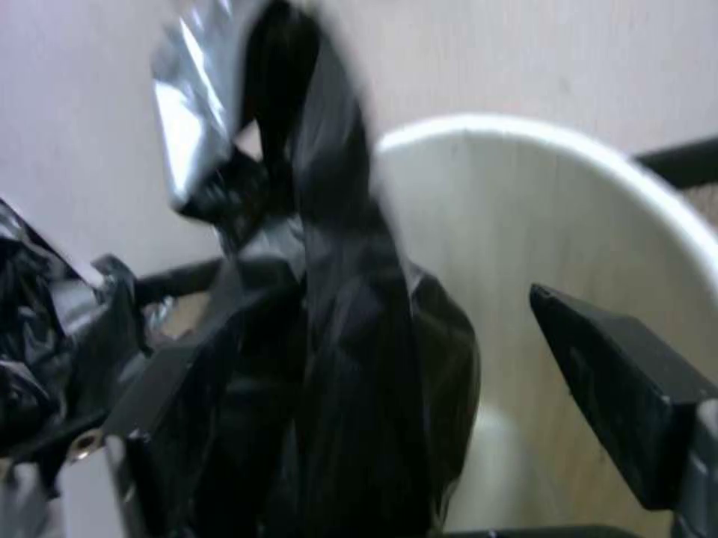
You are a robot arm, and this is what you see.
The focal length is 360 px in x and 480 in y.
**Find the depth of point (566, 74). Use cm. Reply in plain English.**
From where the picture was taken, point (566, 74) is about 41.5 cm away.

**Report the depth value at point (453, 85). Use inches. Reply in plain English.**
From the lens, point (453, 85) is about 17.1 in away.

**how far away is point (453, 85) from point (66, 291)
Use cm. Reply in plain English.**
The estimated distance from point (453, 85) to point (66, 291) is 72.2 cm.

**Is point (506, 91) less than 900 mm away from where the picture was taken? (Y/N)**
Y

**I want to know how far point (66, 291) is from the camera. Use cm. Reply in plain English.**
Along the camera's viewing axis, point (66, 291) is 67.0 cm out.

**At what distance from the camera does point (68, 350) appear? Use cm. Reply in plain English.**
The estimated depth of point (68, 350) from the camera is 61.4 cm.

